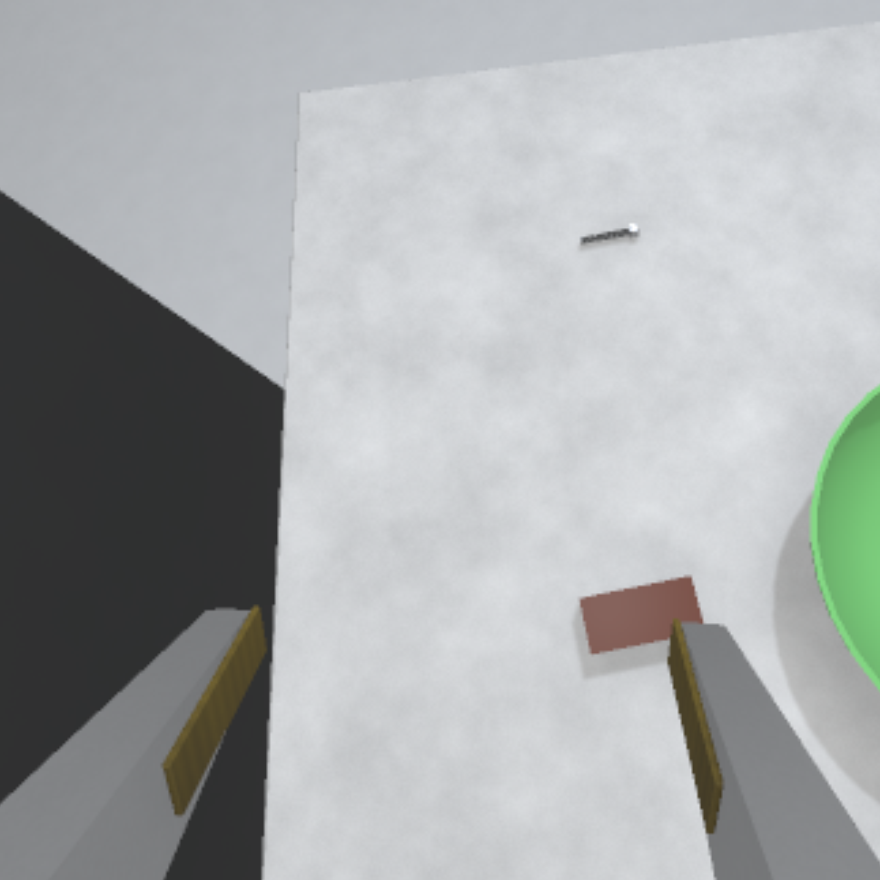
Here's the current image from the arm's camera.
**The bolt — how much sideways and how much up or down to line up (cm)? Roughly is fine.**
6 right; 0 up

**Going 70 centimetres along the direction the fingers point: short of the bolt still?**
no

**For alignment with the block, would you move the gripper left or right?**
right

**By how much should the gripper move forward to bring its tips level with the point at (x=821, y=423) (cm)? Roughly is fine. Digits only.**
27

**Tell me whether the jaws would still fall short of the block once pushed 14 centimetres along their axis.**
yes

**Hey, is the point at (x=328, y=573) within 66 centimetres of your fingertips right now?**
yes

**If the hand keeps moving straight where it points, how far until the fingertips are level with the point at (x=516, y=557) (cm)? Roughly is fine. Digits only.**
23

